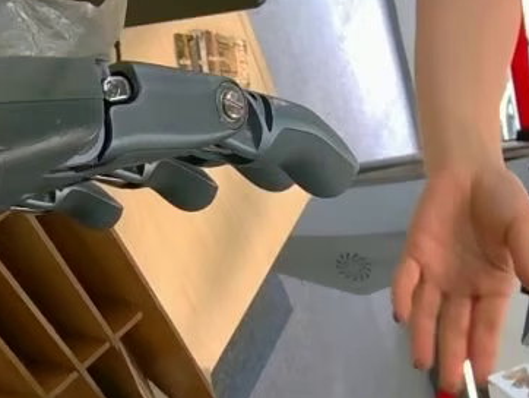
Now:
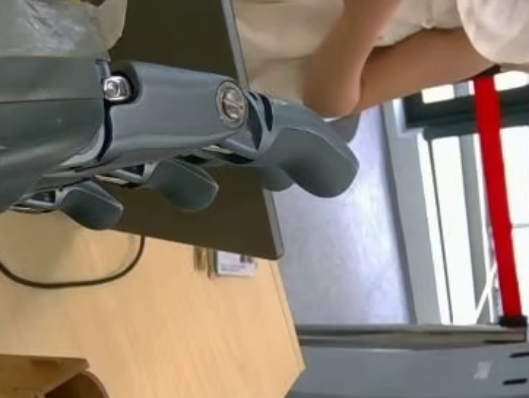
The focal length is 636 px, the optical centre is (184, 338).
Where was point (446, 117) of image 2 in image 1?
out of view
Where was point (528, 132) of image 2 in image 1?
out of view
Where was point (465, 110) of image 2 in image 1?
out of view
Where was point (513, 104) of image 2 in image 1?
out of view
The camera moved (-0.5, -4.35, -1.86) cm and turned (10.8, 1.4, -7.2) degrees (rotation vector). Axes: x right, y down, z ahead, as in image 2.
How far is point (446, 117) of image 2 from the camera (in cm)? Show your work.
In image 1: out of view, so can't triangulate
Depth ≈ 266.3 cm
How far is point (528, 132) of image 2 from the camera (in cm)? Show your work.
In image 1: out of view, so can't triangulate
Depth ≈ 282.7 cm
